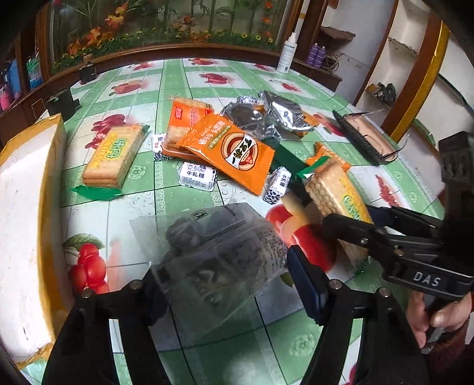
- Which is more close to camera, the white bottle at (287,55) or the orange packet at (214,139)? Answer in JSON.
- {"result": "orange packet"}
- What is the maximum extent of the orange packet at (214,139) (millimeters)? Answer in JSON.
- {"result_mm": 90}
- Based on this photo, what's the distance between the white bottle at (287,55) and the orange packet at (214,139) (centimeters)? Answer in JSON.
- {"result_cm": 59.3}
